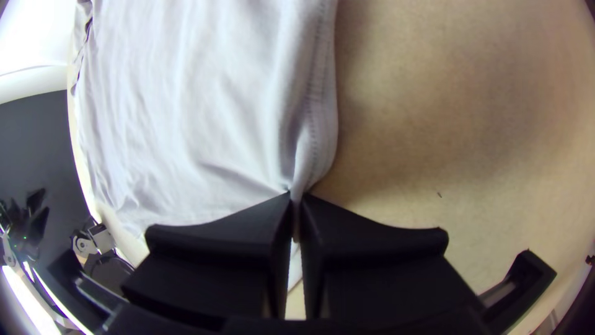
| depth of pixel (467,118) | 3 inches |
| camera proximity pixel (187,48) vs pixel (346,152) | pixel (346,152) |
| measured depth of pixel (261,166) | 4 inches |
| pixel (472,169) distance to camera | 3 inches |
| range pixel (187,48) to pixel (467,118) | 7 inches |
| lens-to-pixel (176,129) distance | 5 inches |
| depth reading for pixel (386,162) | 4 inches |
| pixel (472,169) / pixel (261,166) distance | 4 inches |
